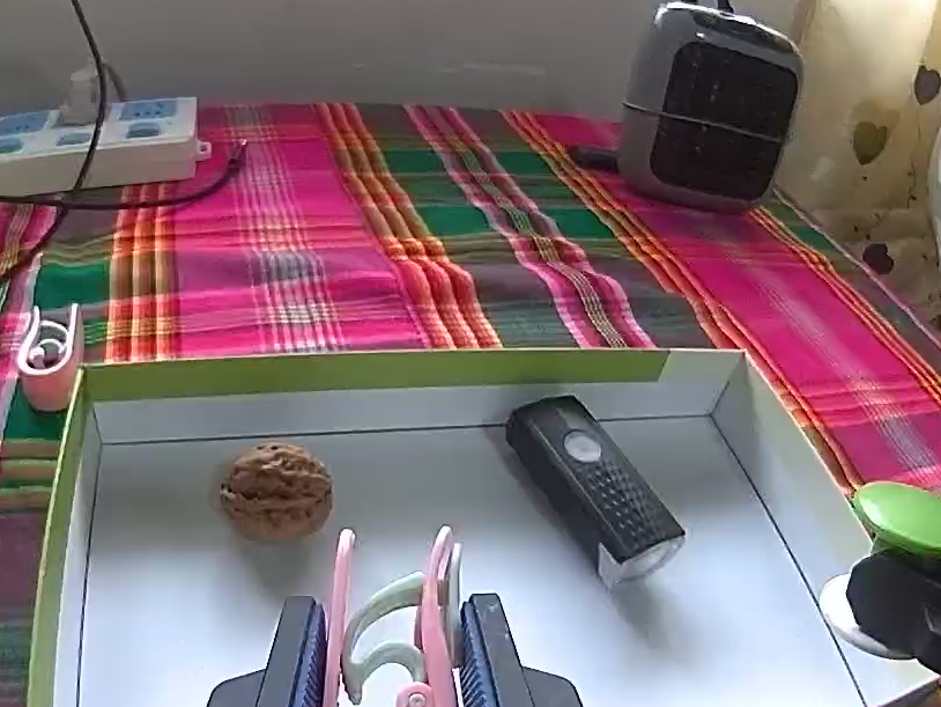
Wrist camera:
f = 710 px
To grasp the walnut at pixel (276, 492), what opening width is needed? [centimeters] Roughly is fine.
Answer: Side to side, the width of the walnut at pixel (276, 492) is about 3 centimeters.
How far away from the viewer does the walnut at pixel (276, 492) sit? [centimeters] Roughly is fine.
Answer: In this image, the depth of the walnut at pixel (276, 492) is roughly 20 centimeters.
